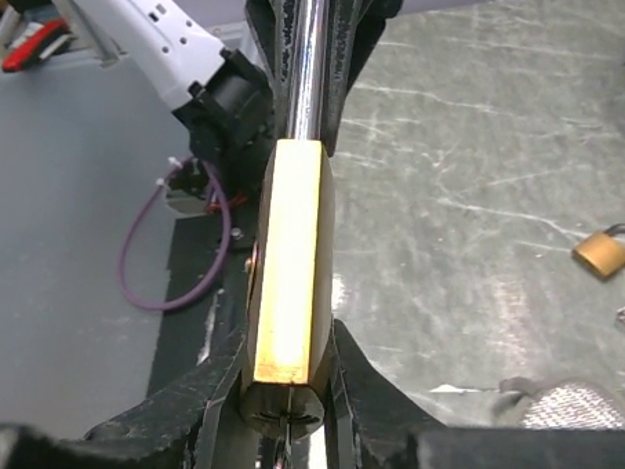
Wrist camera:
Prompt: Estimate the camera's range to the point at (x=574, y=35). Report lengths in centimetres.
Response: The point at (x=574, y=35) sits about 63.6 cm away.

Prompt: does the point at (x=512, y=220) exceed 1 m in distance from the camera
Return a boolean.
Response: false

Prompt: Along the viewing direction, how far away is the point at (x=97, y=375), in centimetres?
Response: Somewhere near 52.1 cm.

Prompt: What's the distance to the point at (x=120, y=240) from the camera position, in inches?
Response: Maybe 24.1 in.

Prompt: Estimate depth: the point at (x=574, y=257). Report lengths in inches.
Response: 19.0 in or so.

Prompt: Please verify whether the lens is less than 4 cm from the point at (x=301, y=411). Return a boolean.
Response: false

